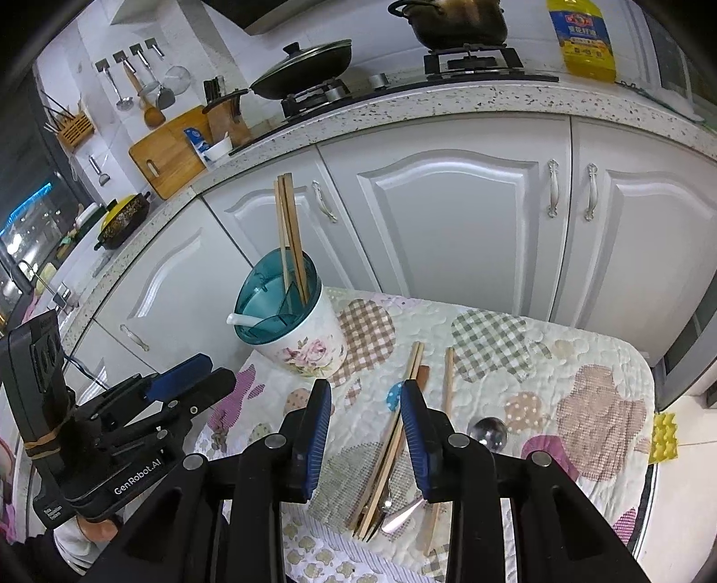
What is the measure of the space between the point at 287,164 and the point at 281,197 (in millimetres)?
284

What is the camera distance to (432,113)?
1.090ft

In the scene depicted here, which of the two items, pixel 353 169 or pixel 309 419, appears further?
pixel 353 169

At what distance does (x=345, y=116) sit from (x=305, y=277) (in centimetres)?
27.6

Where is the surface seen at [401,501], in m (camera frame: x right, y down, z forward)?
(0.043, 0.206, 0.214)

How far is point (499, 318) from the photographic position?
31.9 centimetres

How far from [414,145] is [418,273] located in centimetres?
31.0

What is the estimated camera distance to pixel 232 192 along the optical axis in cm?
65.1

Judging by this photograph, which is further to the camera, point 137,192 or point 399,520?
point 137,192

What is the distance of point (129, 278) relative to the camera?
0.53 metres

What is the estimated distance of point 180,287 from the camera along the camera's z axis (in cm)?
67.5

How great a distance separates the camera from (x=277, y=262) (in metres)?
0.35

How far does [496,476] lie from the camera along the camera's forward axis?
0.06 m

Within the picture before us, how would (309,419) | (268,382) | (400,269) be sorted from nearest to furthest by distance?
(309,419), (268,382), (400,269)

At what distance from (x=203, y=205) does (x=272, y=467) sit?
2.772 ft

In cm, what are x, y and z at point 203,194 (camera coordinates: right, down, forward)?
(-45.1, -29.4, 69.1)

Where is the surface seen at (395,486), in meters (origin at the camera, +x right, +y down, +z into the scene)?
(0.037, 0.195, 0.228)

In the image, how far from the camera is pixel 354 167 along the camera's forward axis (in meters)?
0.49

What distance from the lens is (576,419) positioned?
0.650ft

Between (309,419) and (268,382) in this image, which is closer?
(309,419)

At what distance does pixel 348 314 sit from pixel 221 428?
27.2 cm

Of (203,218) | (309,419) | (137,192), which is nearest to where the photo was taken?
(309,419)

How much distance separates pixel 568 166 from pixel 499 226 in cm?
17.9
